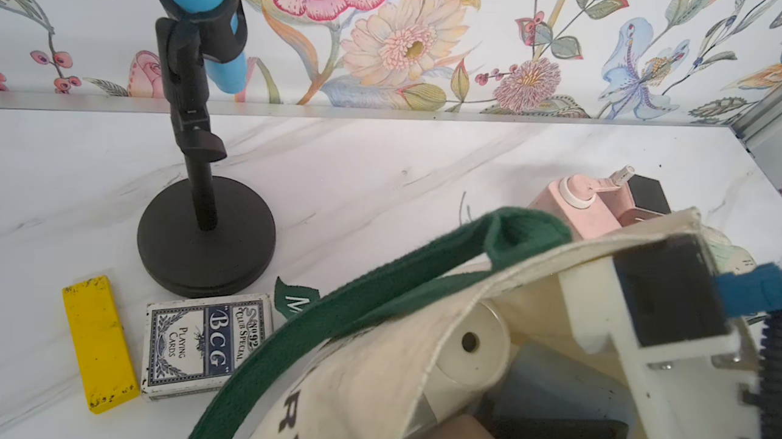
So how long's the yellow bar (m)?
0.092
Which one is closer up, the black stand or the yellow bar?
yellow bar
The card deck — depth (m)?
0.302
